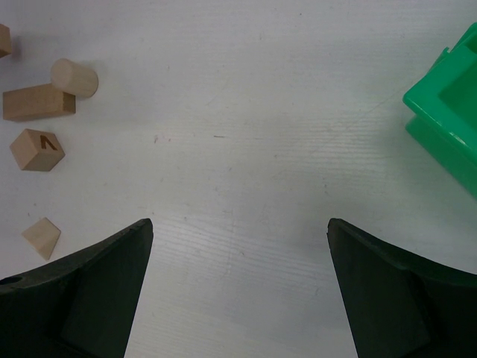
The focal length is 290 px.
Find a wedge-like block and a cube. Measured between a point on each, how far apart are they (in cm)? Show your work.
Wedge-like block: at (42, 236), depth ≈ 30.4 cm
Cube: at (37, 150), depth ≈ 28.4 cm
Difference across the image ≈ 8.9 cm
Depth difference = 30.4 - 28.4 = 2.0 cm
Total distance = √(difference across the image² + depth difference²) = √(8.9² + 2.0²) = 9.1 cm
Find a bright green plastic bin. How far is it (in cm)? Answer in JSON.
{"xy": [448, 112], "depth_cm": 12.7}
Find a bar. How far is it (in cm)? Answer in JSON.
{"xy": [39, 102], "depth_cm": 30.1}
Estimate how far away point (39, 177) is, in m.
0.32
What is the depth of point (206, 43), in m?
0.25
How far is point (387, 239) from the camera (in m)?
0.20
